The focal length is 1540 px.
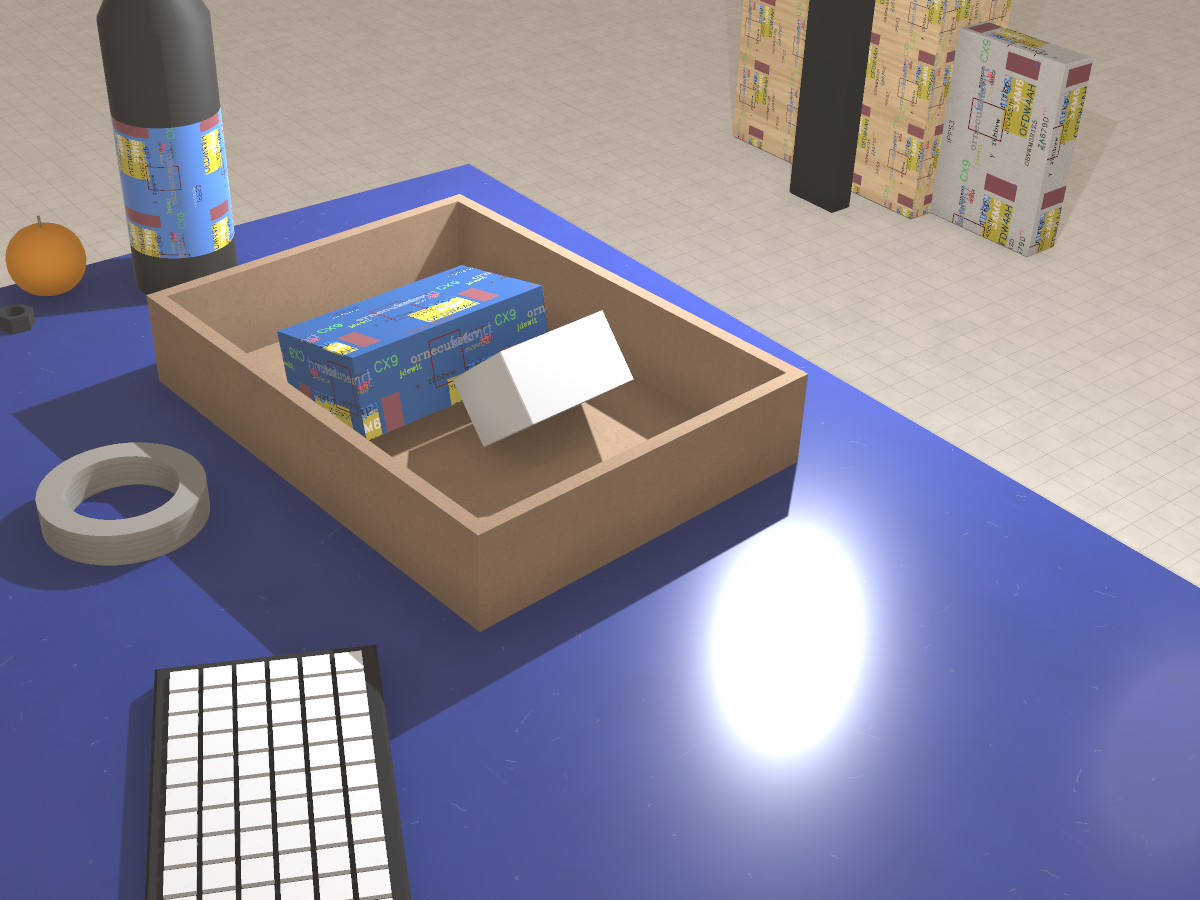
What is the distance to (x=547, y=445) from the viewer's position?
1141 millimetres

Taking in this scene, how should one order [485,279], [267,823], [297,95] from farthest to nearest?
[297,95] > [485,279] > [267,823]

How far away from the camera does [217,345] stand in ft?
3.630

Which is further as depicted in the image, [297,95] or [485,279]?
[297,95]

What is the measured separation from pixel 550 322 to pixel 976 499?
388 mm

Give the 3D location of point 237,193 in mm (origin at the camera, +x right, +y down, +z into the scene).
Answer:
(-790, -559, 3362)

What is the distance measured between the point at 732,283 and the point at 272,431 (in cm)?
207.0

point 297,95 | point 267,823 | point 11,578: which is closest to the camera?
point 267,823

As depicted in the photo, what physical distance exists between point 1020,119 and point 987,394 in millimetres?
694

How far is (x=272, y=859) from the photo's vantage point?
2.576 ft

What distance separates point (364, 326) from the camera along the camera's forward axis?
44.66 inches

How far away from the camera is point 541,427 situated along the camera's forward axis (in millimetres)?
1162

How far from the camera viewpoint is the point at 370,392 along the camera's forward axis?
3.585 feet

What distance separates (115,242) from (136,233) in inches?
77.00

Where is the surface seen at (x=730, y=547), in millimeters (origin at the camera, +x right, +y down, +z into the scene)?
(89, 66, 1047)

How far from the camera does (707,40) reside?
4.318 metres

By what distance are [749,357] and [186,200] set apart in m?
0.495

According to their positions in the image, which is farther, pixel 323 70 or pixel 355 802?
pixel 323 70

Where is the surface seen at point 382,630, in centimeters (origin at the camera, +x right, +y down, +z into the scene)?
(-13.6, 11.3, 96.4)

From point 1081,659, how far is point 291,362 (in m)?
0.594

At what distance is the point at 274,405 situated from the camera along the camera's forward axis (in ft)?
3.509

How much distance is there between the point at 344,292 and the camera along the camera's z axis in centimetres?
128.4

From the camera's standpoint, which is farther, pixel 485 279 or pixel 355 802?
pixel 485 279
